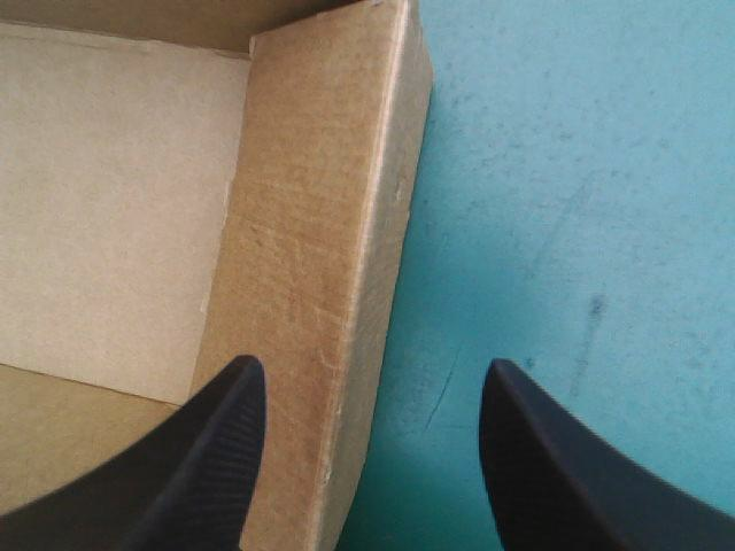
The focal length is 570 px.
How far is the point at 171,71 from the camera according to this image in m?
0.279

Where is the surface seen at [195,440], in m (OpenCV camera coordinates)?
(-0.025, 0.028, 0.084)

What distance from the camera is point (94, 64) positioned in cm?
28.6

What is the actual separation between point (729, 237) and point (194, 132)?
0.244 meters

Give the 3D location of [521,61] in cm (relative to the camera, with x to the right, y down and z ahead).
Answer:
(6.9, -8.3, 25.2)

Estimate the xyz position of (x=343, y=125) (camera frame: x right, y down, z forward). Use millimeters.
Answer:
(-7, -38, 175)

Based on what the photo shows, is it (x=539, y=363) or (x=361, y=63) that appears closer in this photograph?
(x=361, y=63)

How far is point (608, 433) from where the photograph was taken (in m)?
0.249

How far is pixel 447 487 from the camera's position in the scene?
26.2 centimetres

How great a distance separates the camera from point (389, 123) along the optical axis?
165 millimetres

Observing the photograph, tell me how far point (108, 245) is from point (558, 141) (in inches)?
8.69

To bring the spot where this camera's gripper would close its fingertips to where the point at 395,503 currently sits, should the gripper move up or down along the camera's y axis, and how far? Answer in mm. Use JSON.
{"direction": "down", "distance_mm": 86}

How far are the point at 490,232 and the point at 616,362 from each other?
0.077m

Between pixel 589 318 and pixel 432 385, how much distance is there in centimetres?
7.6

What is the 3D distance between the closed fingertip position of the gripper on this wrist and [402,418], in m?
0.150

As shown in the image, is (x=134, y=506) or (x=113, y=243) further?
(x=113, y=243)

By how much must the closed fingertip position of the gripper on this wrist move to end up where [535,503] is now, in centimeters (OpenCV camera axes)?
(2.5, 0.7, -3.4)

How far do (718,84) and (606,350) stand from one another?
0.121 meters

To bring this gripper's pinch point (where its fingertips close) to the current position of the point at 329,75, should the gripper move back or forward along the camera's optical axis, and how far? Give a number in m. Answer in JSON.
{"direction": "forward", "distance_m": 0.061}

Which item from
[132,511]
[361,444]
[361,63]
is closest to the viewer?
[132,511]

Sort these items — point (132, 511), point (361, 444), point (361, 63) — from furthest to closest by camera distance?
point (361, 444) > point (361, 63) > point (132, 511)

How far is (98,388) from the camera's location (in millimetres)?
287

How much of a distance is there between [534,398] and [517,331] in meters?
0.160

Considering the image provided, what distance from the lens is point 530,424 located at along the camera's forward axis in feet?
0.299

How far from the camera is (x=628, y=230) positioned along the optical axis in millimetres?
246

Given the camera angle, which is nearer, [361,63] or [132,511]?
[132,511]

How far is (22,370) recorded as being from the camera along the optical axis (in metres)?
0.295
